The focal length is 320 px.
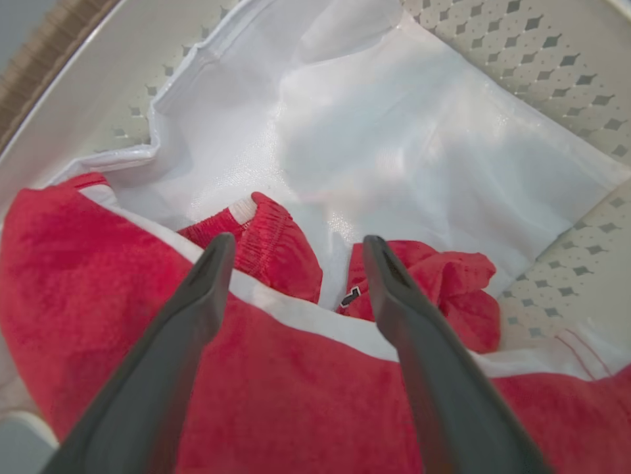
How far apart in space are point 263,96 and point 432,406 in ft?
0.76

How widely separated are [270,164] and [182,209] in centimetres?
7.2

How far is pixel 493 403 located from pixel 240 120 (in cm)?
22.9

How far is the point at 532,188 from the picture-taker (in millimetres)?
195

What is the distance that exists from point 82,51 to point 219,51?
88 millimetres

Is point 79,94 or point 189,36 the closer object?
point 79,94

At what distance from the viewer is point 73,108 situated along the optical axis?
15.1 cm

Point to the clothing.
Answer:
(277, 394)

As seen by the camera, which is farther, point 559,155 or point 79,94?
point 559,155

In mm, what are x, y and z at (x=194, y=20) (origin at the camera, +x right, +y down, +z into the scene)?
(-69, -124, 181)

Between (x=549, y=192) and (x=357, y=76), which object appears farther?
(x=357, y=76)

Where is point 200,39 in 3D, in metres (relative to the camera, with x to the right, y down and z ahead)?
(-0.070, -0.120, 0.192)

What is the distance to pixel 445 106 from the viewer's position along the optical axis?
222 millimetres

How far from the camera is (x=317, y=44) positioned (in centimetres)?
23.5

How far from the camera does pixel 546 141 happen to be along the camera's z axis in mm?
192

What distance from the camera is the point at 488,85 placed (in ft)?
0.69

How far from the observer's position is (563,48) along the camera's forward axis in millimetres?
168

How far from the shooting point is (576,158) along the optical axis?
0.18 meters
